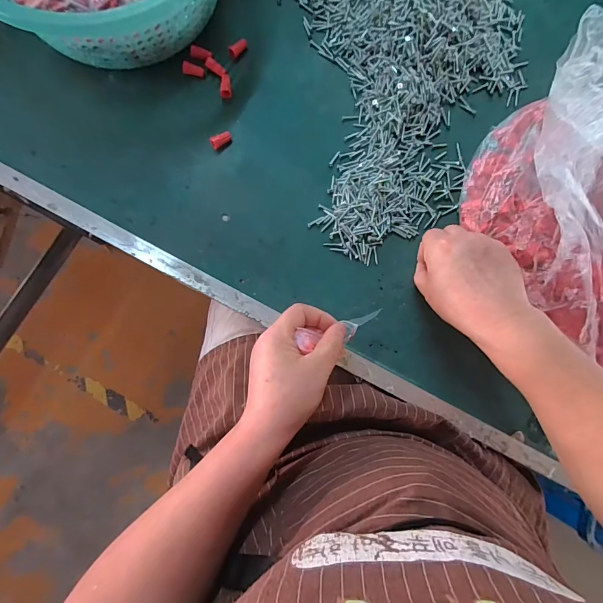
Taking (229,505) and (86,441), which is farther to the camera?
(86,441)

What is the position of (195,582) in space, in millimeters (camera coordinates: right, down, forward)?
(-79, 209, 271)

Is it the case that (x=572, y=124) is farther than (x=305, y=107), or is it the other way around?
(x=305, y=107)

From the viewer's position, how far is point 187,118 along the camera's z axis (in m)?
0.400

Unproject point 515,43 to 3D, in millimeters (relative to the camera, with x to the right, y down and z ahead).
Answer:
(254, -306, 432)

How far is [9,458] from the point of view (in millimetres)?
1005

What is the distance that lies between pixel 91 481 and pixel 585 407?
48.11 inches

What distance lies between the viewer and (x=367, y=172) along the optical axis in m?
0.400

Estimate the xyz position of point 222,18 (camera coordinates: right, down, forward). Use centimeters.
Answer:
(-8.8, -31.7, 40.8)

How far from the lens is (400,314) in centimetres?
39.6

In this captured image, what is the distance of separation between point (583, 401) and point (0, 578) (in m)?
1.481

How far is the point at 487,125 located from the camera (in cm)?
42.7

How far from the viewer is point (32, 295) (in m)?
1.010

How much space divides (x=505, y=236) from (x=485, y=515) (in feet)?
0.840

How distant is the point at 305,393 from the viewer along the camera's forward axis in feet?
0.950

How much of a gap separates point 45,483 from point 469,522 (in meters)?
1.193

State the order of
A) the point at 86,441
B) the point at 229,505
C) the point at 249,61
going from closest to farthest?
the point at 229,505, the point at 249,61, the point at 86,441

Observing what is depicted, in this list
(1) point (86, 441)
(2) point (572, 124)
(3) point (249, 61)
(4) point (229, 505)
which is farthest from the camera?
(1) point (86, 441)

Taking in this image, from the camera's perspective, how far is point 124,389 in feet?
3.593

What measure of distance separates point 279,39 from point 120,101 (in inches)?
7.53

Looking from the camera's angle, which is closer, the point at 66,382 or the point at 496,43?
the point at 496,43

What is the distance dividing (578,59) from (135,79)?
1.478 ft

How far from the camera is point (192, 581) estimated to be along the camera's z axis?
10.57 inches
